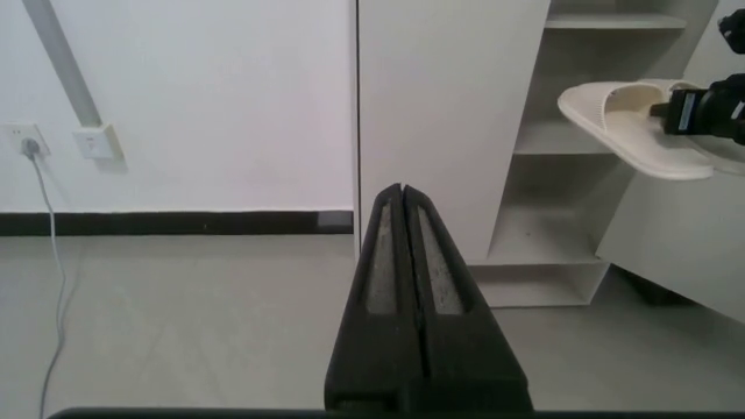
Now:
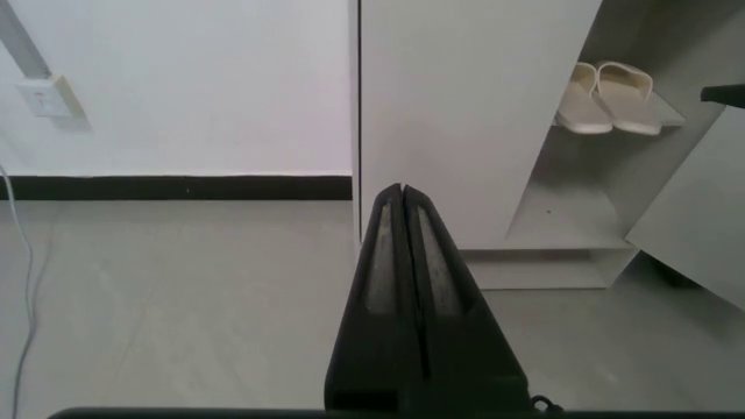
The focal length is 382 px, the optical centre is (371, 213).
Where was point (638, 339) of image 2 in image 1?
[618, 349]
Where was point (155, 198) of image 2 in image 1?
[176, 232]
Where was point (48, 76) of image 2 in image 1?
[99, 125]
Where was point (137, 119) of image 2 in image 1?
[169, 160]
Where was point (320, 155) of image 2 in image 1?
[325, 191]
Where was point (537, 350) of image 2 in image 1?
[525, 360]
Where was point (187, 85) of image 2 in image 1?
[214, 131]
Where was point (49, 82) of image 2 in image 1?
[100, 129]
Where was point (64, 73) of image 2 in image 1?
[113, 122]
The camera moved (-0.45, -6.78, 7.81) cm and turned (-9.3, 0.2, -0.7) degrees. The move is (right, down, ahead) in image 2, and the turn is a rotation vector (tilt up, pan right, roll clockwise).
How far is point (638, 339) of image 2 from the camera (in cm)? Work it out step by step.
In image 1: (618, 349)
Lens distortion: small
Corrected for the turn = (618, 349) rotated by (9.3, -0.2, 0.7) degrees = (604, 285)
Disparity in y = 285 - 339 = -54 px
Pixels from centre = 285 - 213 = 72 px
Depth = (focal length * move down - pixels from centre * move ahead) / disparity = (382 * (-6.78) - 72 * 7.81) / (-54) = (-2589.96 - 562.32) / (-54) = -3152.28 / (-54) = 58.4 cm
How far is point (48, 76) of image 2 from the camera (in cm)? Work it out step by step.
In image 1: (99, 125)
Lens distortion: small
Corrected for the turn = (99, 125) rotated by (9.3, -0.2, 0.7) degrees = (84, 53)
Disparity in x = 84 - 48 = 36 px
Pixels from centre = 84 - 371 = -287 px
Depth = (focal length * move right - pixels from centre * move ahead) / disparity = (382 * (-0.45) - (-287) * 7.81) / 36 = (-171.9 - (-2241.47)) / 36 = 2069.57 / 36 = 57.5 cm
